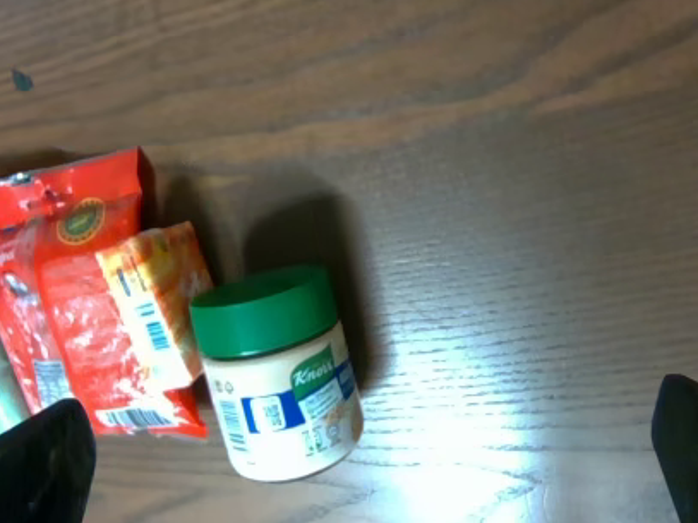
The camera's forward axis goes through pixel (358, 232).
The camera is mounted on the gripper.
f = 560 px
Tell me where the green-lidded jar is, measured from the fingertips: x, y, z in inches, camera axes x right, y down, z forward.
(-1.5, 0.2, 5.4)

